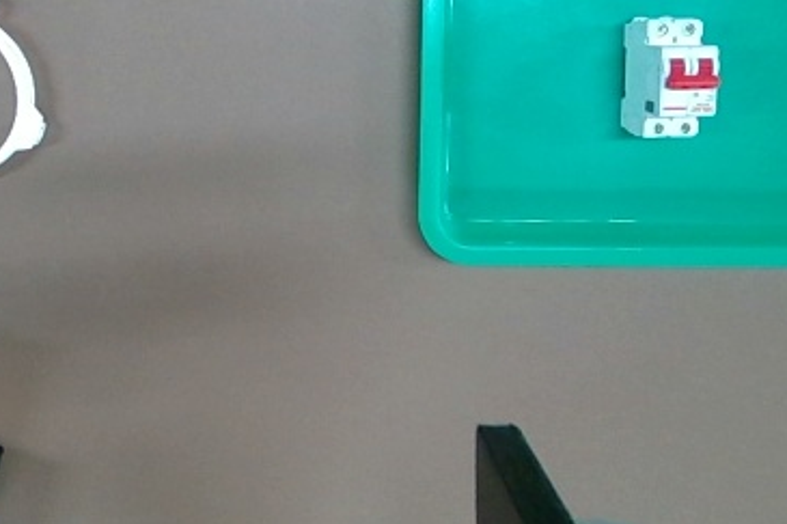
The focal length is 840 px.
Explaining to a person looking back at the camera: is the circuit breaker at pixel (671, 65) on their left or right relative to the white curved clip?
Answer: left
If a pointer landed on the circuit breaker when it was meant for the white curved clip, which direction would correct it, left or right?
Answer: left
